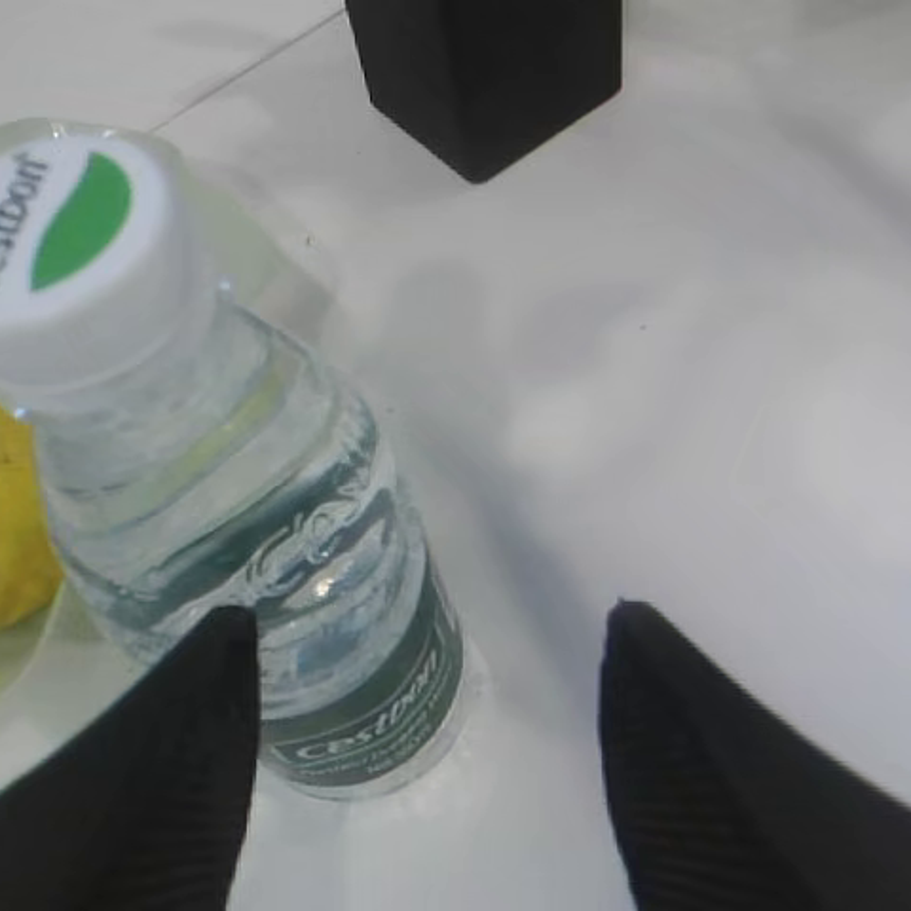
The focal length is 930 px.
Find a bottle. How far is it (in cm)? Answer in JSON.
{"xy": [219, 473], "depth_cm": 13.0}
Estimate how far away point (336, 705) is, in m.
0.172
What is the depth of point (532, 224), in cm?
33.9
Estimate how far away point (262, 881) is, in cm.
23.3
